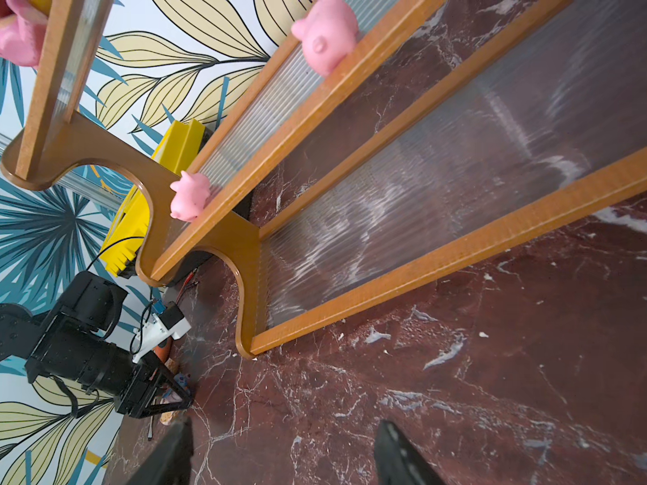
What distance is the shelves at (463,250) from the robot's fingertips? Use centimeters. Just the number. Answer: 19.0
